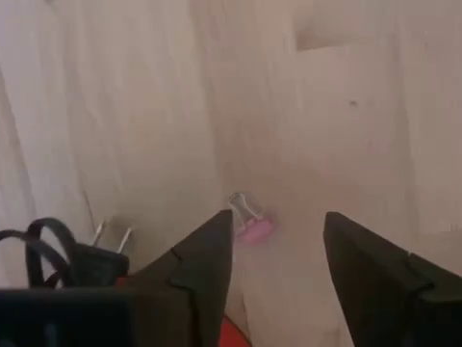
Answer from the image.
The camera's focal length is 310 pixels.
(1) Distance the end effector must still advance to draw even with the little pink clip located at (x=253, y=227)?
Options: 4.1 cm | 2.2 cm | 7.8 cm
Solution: 4.1 cm
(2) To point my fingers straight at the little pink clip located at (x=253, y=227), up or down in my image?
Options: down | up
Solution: down
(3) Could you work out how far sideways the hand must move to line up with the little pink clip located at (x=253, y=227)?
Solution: 0.9 cm to the left
